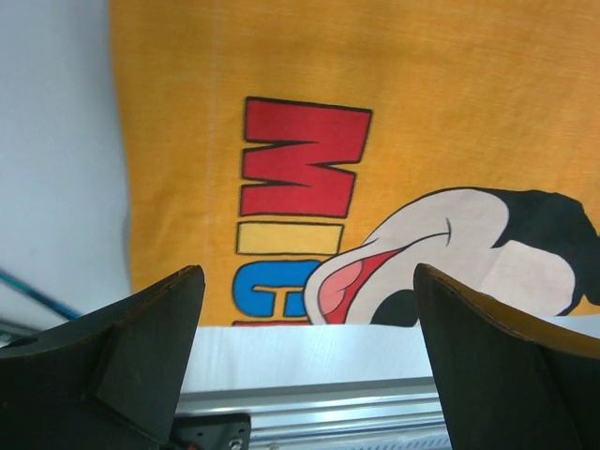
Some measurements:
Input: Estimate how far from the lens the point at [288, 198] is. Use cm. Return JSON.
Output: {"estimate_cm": 23.6}
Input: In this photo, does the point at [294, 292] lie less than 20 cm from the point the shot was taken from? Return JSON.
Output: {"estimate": false}
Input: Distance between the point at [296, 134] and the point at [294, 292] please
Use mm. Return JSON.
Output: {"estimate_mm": 127}
